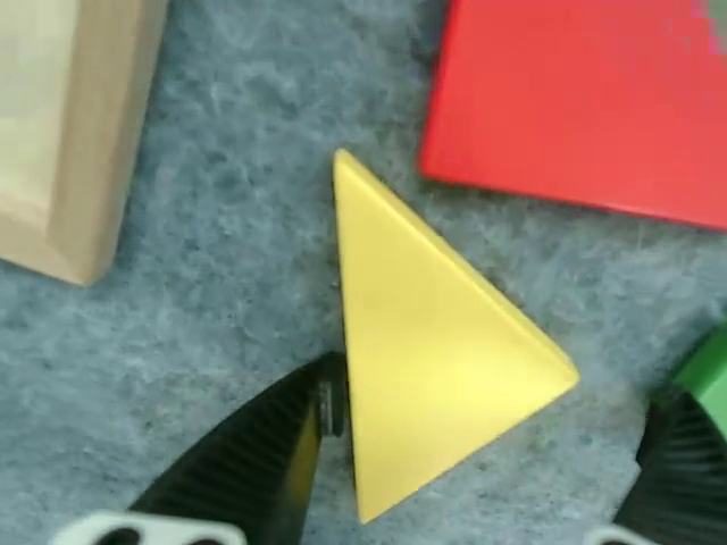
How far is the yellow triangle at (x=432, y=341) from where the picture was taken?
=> 0.101 m
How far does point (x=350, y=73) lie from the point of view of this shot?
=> 0.088 m
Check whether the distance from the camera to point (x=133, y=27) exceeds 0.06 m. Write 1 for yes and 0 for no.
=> 1
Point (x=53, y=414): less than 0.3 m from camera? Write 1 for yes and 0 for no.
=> 1
